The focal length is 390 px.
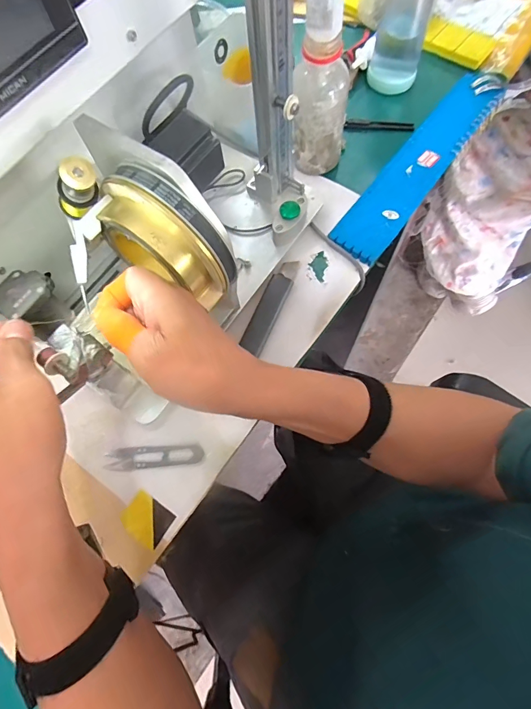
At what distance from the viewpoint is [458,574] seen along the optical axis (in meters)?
0.287

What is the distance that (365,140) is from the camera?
0.526 meters

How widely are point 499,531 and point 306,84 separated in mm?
456

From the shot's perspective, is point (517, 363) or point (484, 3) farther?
point (517, 363)

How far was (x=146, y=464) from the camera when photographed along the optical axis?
0.393 m

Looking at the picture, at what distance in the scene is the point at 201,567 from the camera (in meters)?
0.529

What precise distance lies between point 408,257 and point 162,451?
1.087 meters

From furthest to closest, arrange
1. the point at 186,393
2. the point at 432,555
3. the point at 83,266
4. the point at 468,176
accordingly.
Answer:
the point at 468,176, the point at 432,555, the point at 83,266, the point at 186,393

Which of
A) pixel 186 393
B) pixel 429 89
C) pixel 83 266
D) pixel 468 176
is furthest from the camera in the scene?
pixel 468 176

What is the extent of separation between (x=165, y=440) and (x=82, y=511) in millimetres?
105

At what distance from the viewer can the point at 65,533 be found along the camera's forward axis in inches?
8.77

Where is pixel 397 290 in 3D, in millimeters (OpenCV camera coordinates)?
(428, -206, 1249)

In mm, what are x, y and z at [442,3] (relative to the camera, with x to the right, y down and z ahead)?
(282, -561, 618)

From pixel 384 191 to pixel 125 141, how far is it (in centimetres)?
33.3

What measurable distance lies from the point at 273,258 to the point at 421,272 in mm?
923

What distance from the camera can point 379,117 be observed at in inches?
22.58

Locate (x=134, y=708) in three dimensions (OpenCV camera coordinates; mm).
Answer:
(-81, 217, 237)

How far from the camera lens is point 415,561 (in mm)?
346

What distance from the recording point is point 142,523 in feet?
1.241

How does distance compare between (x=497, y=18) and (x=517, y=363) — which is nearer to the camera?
(x=497, y=18)

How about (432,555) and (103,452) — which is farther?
(103,452)

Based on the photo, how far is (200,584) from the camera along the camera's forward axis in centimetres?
52.8

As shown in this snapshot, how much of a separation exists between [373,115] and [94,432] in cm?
57.7
